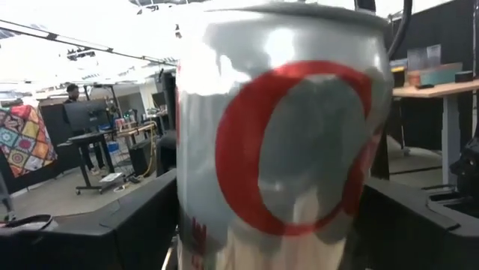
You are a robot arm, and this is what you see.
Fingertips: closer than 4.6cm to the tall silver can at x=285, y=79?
Nope
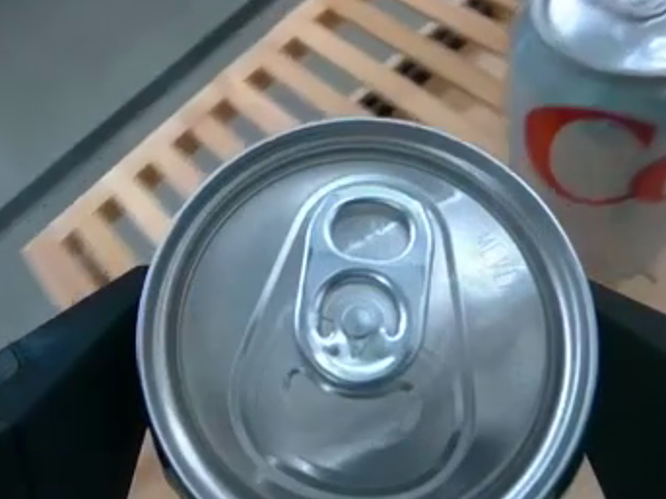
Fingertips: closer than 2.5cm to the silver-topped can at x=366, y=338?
Nope
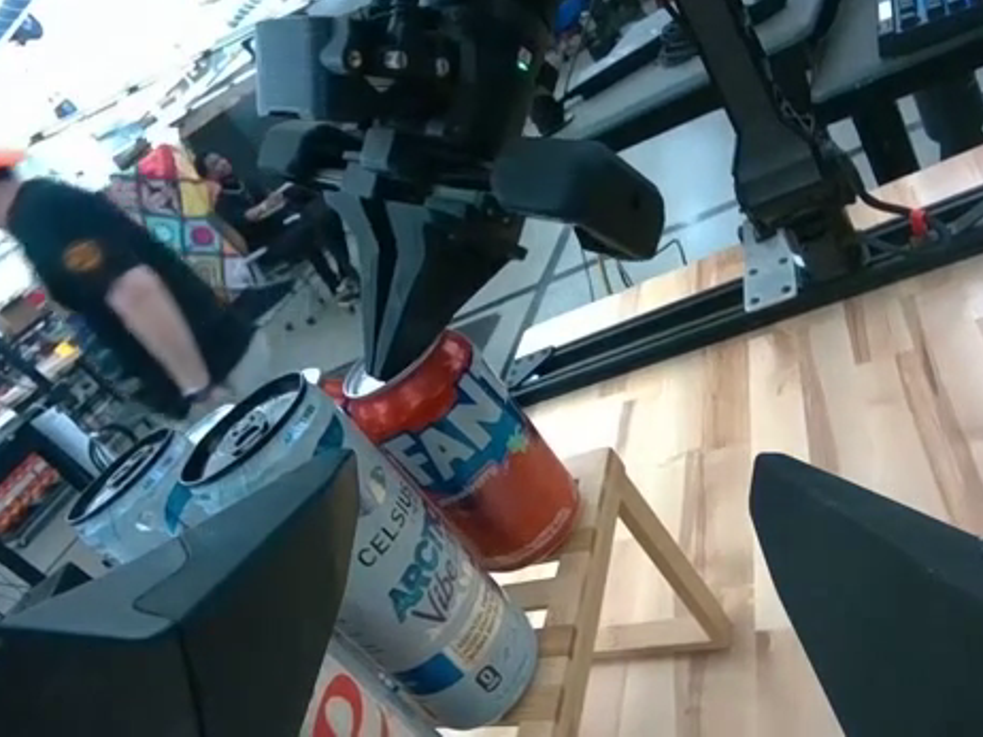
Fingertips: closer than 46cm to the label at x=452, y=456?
Yep
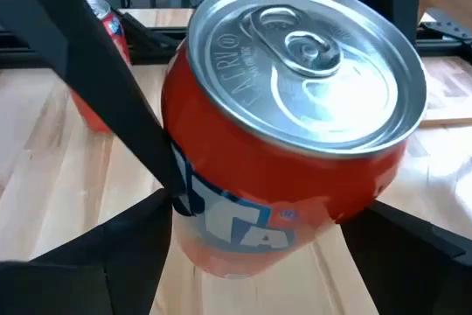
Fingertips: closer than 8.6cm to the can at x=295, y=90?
Yep
